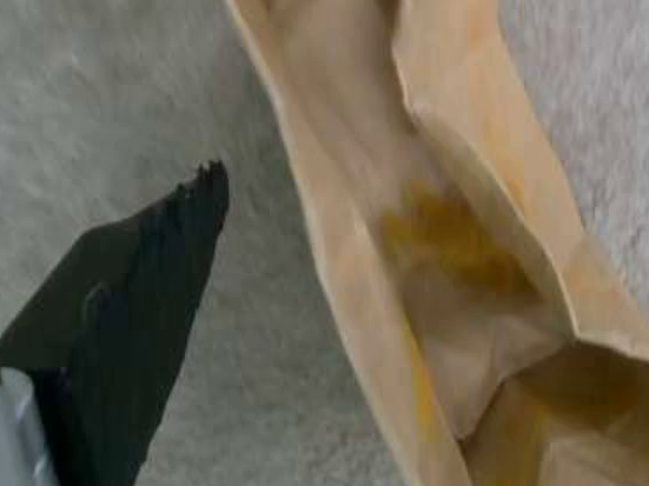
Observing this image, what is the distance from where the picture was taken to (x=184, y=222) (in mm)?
111

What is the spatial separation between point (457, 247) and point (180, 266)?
109 mm

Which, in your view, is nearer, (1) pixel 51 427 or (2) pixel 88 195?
(1) pixel 51 427

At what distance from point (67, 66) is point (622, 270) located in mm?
203

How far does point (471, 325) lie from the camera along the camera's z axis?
19.5 cm

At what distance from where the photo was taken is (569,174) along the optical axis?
20.8 cm

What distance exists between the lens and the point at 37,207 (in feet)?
0.61

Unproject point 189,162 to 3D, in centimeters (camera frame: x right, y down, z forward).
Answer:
(-4.2, -2.0, 19.2)

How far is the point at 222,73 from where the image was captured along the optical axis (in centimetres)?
19.2

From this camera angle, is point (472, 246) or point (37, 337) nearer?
point (37, 337)

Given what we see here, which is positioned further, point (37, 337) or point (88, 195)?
point (88, 195)

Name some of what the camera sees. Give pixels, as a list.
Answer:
- cardboard scrap [411, 153]

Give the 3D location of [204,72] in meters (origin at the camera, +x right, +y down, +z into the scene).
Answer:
(-0.038, -0.042, 0.192)

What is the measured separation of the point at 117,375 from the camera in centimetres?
9.0

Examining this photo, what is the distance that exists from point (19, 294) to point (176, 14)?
0.08m

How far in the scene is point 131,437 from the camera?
0.311 feet

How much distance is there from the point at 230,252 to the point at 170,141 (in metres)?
0.03

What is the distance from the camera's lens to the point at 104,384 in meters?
0.09
